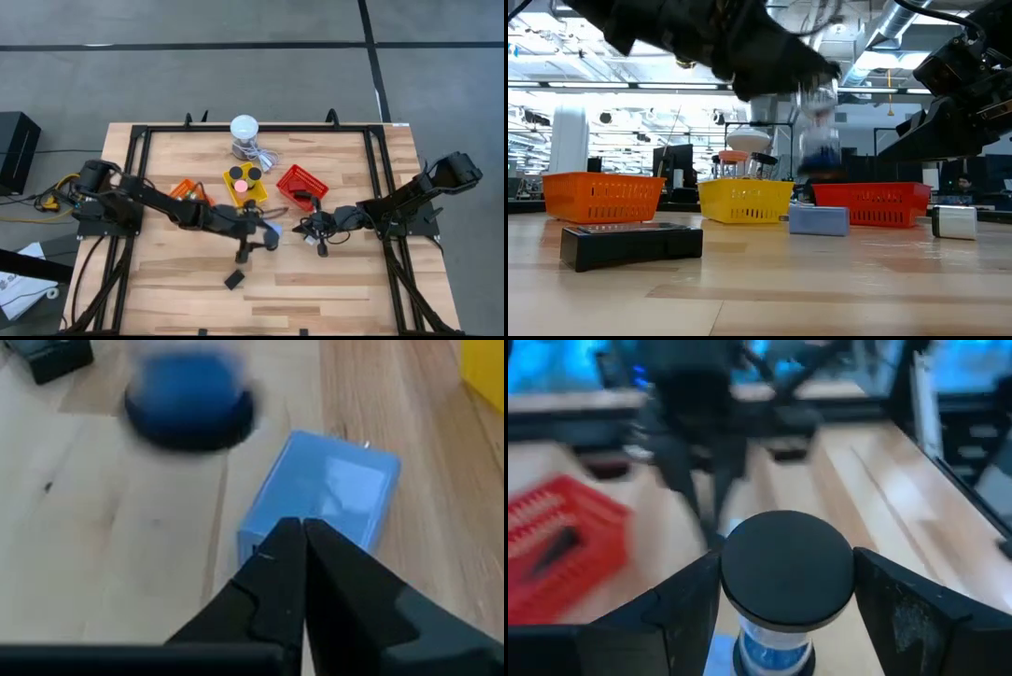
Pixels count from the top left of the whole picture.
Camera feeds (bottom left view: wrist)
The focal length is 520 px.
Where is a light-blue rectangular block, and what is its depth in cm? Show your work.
Pixel: (321, 494)
Edges: (257, 493), (381, 528)
Size in pixels = sqrt((381 - 257)^2 + (528 - 493)^2) = 129 px
Physical size: about 4.4 cm
Depth = focal length * physical size / size in pixels = 520 * 4.4 / 129 = 17.7 cm
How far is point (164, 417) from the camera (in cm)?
15.4
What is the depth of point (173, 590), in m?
0.187
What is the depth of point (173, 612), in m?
0.181
